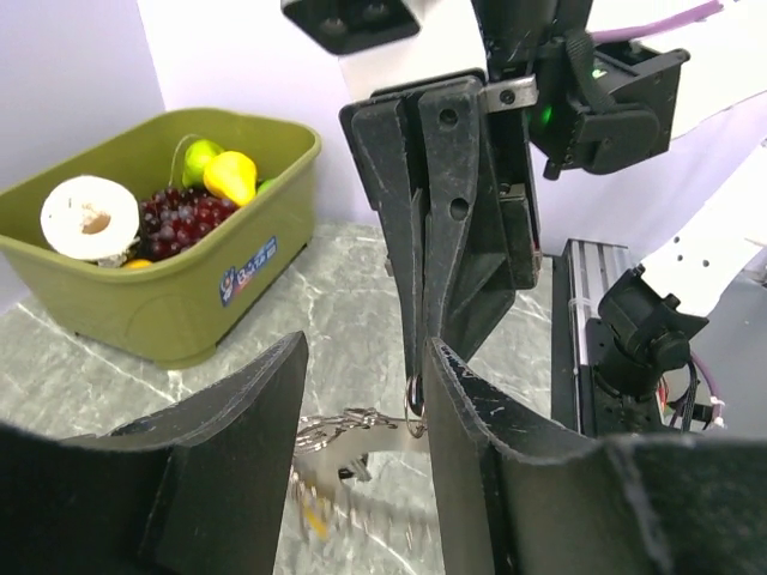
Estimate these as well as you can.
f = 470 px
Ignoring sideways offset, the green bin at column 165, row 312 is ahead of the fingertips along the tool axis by 0.20m.
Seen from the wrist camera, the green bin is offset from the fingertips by 0.22m left.
